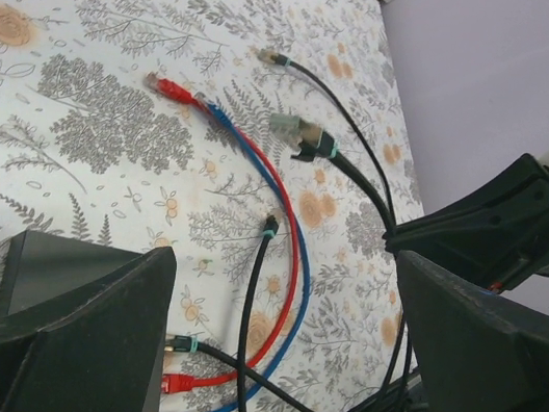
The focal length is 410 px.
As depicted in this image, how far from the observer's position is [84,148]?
0.299 m

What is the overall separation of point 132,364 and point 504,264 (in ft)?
0.927

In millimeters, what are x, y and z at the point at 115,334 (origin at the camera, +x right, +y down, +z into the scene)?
(-39, 32, 101)

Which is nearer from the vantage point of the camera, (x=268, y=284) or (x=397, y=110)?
(x=268, y=284)

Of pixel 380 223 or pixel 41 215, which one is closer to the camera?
pixel 41 215

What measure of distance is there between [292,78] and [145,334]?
0.462 meters

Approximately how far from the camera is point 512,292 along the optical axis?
2.326 feet

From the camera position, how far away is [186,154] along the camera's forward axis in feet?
1.210

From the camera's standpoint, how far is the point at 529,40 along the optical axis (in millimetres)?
708

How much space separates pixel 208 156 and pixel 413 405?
1.380ft

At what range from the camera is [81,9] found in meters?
0.324

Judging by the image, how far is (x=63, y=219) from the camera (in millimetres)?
276

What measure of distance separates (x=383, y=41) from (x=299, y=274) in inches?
23.18

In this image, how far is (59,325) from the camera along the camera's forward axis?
0.080 m

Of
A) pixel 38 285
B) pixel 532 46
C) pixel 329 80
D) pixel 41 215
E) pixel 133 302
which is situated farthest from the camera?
pixel 532 46

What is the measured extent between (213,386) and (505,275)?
24.7cm

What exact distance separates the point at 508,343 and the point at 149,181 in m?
0.301

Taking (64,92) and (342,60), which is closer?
(64,92)

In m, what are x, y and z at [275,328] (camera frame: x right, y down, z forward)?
(0.001, 0.118, 0.392)

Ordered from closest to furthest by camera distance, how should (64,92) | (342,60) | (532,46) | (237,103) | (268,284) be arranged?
(64,92)
(268,284)
(237,103)
(342,60)
(532,46)

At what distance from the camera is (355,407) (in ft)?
1.530

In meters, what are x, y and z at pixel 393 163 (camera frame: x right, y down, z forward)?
(0.211, -0.074, 0.716)

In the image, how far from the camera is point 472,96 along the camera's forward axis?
0.766 m
